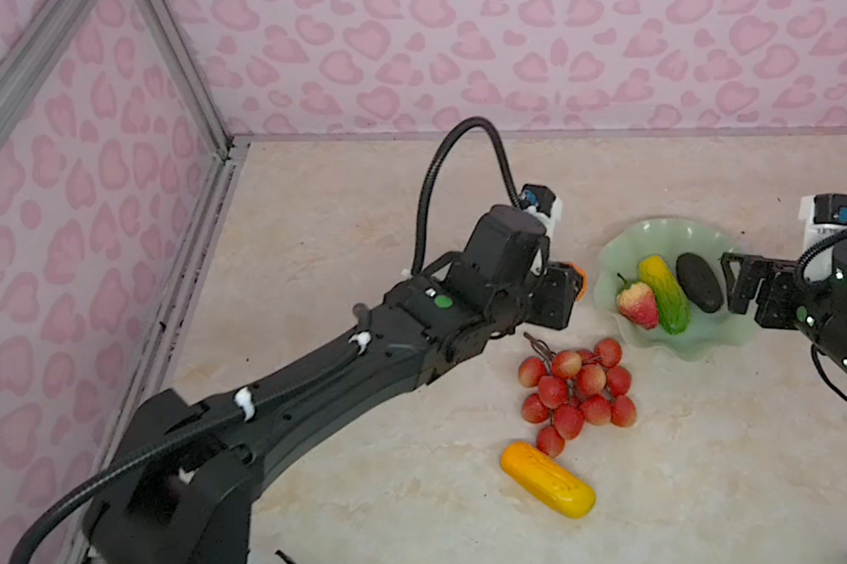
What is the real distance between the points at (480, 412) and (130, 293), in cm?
53.8
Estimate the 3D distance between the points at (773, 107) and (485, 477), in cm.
78.5
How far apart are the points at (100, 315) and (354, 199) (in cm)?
38.7
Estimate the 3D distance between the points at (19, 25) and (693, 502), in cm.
95.2
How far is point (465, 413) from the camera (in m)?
0.919
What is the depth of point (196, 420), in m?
0.448
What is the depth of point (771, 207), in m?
1.138
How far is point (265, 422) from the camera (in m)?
0.465
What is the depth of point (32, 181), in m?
0.823
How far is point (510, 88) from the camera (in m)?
1.200
